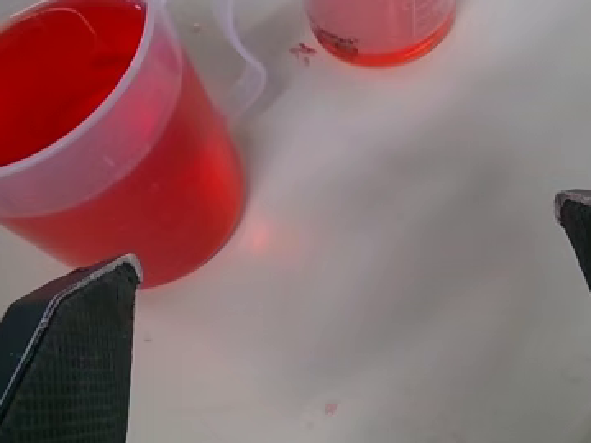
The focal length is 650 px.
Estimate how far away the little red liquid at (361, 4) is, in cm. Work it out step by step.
Physical size: about 5.9 cm
Opposite edges: (307, 4), (453, 4)
Apparent size = 453 - 307 = 146 px
Distance from the camera = focal length * physical size / apparent size = 650 * 5.9 / 146 = 26.3 cm
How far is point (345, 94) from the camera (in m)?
0.271
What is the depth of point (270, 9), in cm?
29.3
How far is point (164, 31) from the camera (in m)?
0.174
